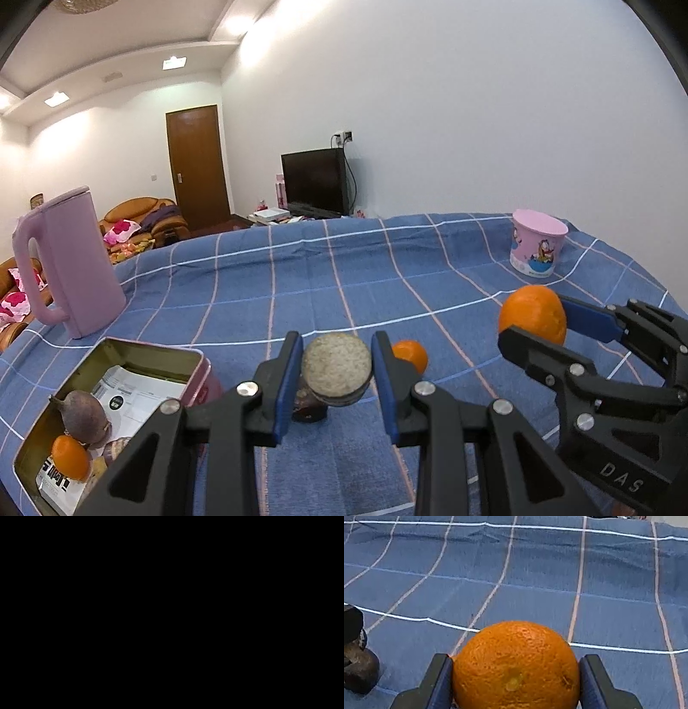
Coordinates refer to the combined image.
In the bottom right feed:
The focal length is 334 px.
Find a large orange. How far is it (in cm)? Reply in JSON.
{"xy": [516, 683], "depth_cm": 10.1}
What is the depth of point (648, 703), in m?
0.204
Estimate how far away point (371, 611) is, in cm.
31.4
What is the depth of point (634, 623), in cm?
29.9
